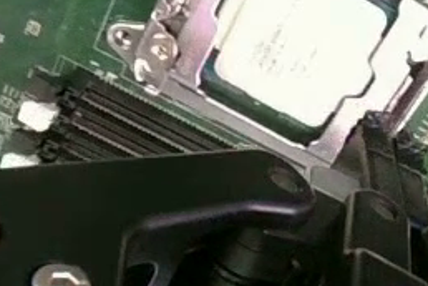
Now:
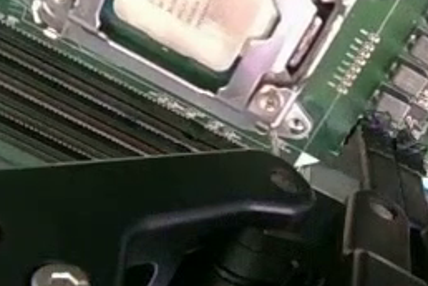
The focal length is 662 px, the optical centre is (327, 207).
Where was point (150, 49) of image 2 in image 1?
[246, 105]
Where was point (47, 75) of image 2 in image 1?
[141, 128]
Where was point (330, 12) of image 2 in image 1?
[420, 71]
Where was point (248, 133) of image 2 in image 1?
hidden
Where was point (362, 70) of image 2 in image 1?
out of view
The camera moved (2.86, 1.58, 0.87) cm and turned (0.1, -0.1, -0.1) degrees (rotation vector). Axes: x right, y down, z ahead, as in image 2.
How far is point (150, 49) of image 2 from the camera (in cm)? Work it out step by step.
Same point in image 1: (246, 105)
Lens distortion: small
Corrected for the turn = (246, 105) rotated by (-0.1, 0.1, 0.1) degrees = (247, 106)
Disparity in x = 247 - 150 = 97 px
Pixels from centre = 247 - 327 = -80 px
Depth = (focal length · move right - pixels from centre · move ahead) / disparity = (662 · 2.86 - (-80) · 0.87) / 97 = (1893.32 - (-69.6)) / 97 = 1962.92 / 97 = 20.2 cm
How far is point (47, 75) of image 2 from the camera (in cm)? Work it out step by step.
Same point in image 1: (141, 128)
Lens distortion: small
Corrected for the turn = (141, 128) rotated by (-0.1, 0.1, 0.1) degrees = (142, 129)
Disparity in x = 142 - 47 = 95 px
Pixels from centre = 142 - 327 = -185 px
Depth = (focal length · move right - pixels from centre · move ahead) / disparity = (662 · 2.86 - (-185) · 0.87) / 95 = (1893.32 - (-160.95)) / 95 = 2054.27 / 95 = 21.6 cm
